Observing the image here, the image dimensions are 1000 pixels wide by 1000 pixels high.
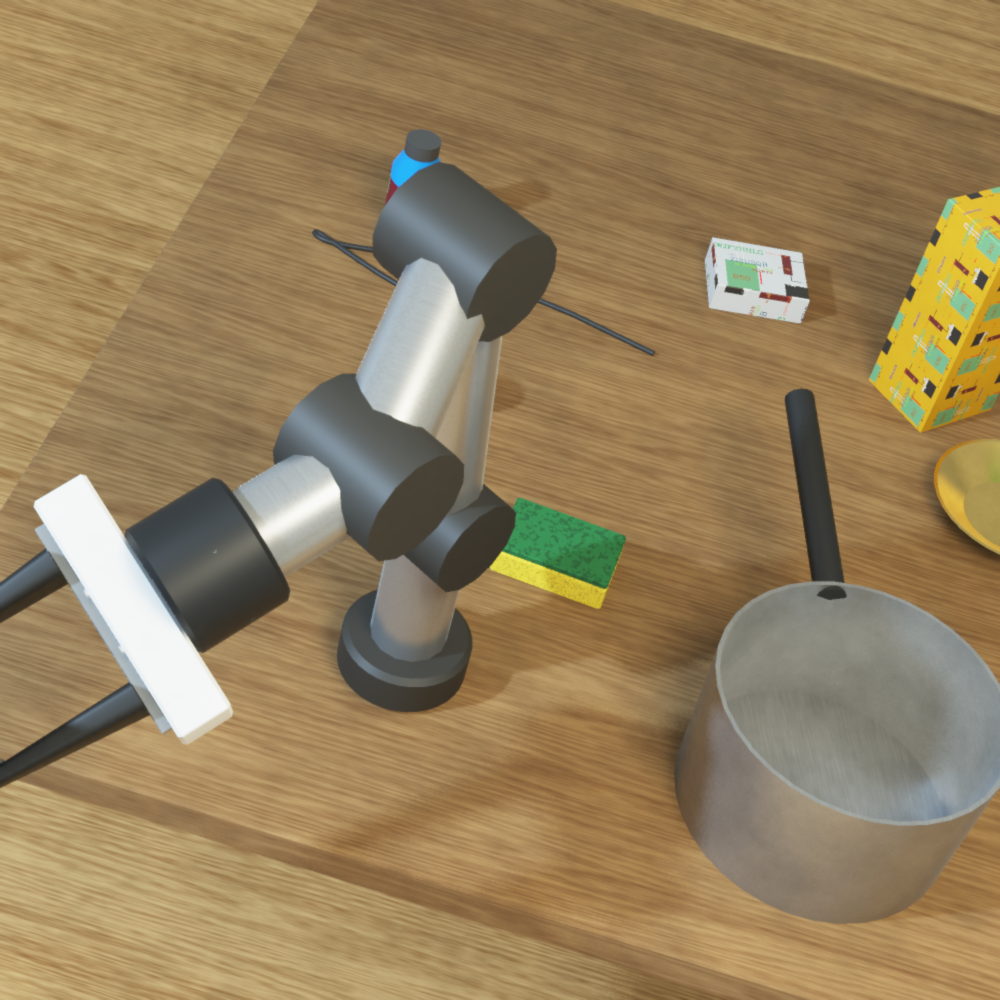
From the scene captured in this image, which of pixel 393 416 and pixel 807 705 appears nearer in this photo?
pixel 393 416

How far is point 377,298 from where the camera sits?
1582 millimetres

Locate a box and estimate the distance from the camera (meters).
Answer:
(756, 280), 1.658 meters

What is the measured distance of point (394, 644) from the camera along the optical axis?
125.2 cm

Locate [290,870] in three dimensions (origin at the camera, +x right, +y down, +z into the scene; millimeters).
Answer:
(-248, 439, 2219)

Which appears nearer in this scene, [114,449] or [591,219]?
[114,449]

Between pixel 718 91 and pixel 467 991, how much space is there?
1043 mm

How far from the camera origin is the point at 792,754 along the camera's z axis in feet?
4.293

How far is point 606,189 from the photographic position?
176.2 centimetres

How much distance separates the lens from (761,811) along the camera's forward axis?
1.173 m

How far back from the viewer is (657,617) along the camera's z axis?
4.535 ft

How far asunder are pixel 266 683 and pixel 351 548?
0.145 m

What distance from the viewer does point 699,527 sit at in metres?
1.459

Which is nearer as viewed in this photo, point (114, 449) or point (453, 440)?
point (453, 440)

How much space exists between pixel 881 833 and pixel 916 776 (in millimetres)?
182

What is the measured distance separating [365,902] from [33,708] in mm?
1058

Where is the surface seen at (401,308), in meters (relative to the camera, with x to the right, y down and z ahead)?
(-0.052, -0.101, 0.989)

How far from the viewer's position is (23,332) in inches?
109.80

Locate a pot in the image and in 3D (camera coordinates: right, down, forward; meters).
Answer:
(837, 734), at (0.240, 0.167, 1.330)
